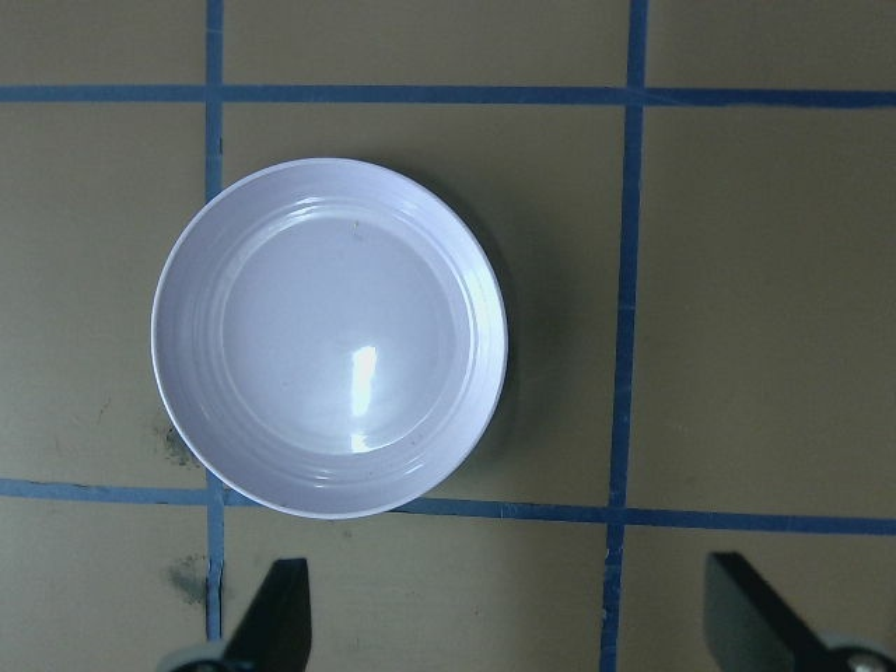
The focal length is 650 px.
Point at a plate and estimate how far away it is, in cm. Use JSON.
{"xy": [331, 325], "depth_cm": 38.1}
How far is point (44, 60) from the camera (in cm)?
38.4
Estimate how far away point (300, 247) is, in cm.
37.7
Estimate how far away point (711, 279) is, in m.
0.367
